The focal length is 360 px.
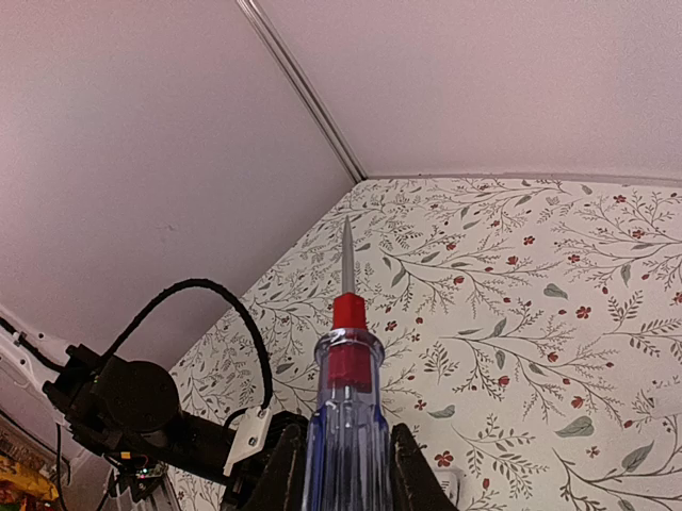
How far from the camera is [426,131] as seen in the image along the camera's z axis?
65.8 centimetres

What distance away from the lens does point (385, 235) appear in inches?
24.70

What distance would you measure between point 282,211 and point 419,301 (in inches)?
18.68

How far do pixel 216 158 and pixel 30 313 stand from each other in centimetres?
51.7

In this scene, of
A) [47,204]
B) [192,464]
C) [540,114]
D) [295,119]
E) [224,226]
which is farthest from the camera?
[295,119]

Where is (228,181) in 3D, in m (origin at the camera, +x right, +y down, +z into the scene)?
(-0.247, -0.156, 0.751)

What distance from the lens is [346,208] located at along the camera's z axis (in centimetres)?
80.1

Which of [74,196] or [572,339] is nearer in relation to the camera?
[572,339]

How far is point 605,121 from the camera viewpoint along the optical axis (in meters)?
0.389

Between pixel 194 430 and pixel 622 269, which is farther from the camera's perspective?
pixel 622 269

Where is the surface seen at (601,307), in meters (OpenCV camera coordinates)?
(0.262, 0.054, 0.302)

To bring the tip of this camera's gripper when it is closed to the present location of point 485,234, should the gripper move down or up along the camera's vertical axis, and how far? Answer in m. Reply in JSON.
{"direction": "up", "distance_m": 0.079}

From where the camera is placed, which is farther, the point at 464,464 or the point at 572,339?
the point at 572,339

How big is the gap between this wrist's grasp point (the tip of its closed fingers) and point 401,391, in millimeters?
298

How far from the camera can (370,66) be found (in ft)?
2.077

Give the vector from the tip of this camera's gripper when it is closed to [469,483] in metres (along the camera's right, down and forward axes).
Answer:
(0.106, 0.142, 0.159)

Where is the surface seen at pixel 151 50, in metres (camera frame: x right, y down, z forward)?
(-0.394, -0.420, 0.600)

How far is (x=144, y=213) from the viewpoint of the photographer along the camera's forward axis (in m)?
0.655

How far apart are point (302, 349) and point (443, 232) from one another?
275 millimetres

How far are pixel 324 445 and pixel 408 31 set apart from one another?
610mm

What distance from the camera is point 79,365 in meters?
0.271

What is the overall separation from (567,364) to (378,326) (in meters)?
0.245

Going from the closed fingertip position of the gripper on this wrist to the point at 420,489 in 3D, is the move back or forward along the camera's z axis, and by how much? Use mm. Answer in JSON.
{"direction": "back", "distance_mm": 31}

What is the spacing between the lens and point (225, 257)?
772mm

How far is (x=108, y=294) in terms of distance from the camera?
2.060ft

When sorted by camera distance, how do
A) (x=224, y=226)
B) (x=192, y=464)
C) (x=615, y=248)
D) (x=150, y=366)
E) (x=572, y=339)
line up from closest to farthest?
1. (x=150, y=366)
2. (x=192, y=464)
3. (x=572, y=339)
4. (x=615, y=248)
5. (x=224, y=226)

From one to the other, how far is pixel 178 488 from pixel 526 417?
0.454 metres
